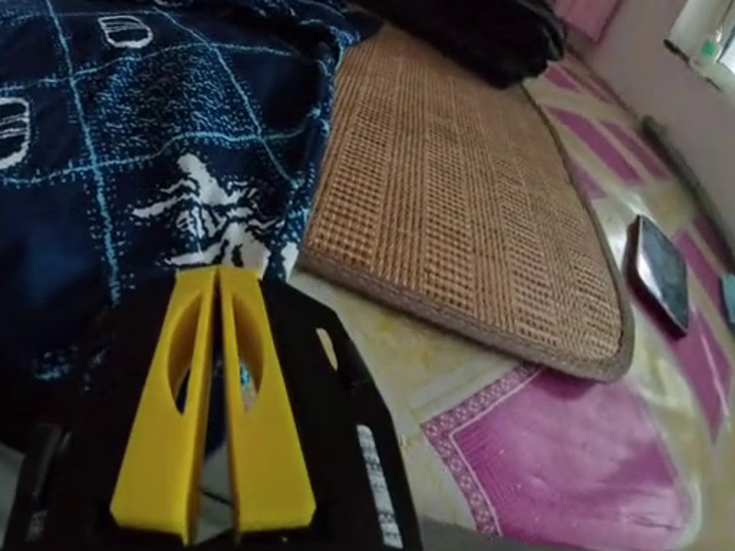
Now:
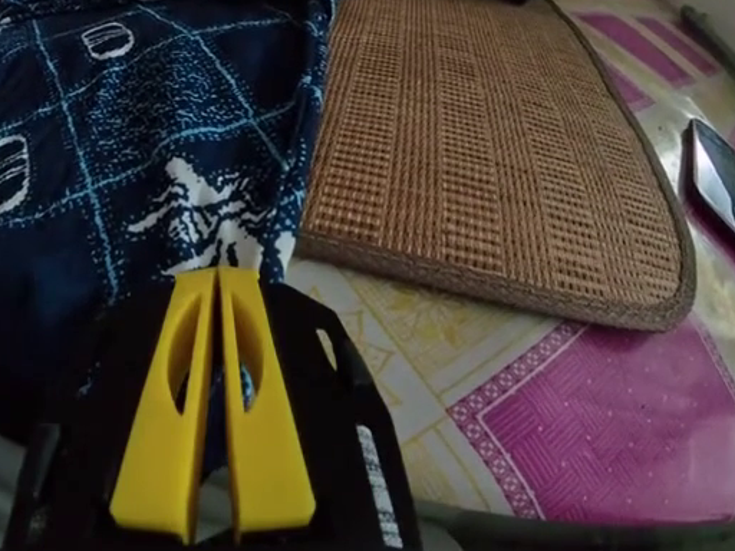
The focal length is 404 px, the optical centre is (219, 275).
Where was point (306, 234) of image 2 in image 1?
[306, 250]
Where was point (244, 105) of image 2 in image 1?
[254, 122]
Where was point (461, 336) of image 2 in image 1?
[436, 363]
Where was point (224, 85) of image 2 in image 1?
[237, 99]
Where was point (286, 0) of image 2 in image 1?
[296, 37]
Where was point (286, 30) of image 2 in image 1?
[297, 64]
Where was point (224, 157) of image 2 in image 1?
[234, 164]
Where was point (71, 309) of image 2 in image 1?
[63, 280]
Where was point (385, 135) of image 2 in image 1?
[378, 177]
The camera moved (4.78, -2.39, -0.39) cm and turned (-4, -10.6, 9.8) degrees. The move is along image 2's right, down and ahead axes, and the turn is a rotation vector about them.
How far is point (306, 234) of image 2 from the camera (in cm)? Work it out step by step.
Same point in image 1: (306, 250)
Lens distortion: small
With the camera's turn undone = (306, 250) rotated by (4, 10.6, -9.8) degrees = (381, 197)
Shift in x = 381 - 306 = 75 px
Pixels from centre = 381 - 219 = 162 px
Depth = (focal length * move right - pixels from centre * move ahead) / shift = (404 * 4.78 - 162 * (-0.39)) / 75 = (1931.12 - (-63.18)) / 75 = 1994.3 / 75 = 26.6 cm
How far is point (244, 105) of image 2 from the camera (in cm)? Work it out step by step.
Same point in image 1: (254, 122)
Lens distortion: too large to triangulate
Estimated depth: about 34.2 cm
